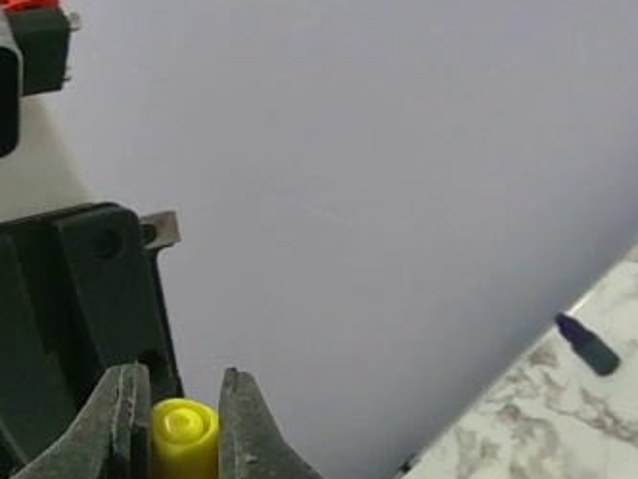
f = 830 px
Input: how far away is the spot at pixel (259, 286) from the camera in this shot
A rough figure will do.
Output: It's about 72 centimetres away.
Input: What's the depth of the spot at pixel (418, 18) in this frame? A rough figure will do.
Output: 69 centimetres, roughly.
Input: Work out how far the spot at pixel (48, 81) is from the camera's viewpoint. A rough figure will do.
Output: It's about 21 centimetres away.
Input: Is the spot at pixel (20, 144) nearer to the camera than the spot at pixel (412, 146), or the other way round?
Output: The spot at pixel (20, 144) is closest.
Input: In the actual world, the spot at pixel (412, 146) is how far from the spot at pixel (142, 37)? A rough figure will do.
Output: 24 centimetres
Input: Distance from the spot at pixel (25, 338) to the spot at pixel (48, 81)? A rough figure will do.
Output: approx 7 centimetres
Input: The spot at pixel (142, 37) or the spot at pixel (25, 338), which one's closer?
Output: That would be the spot at pixel (25, 338).
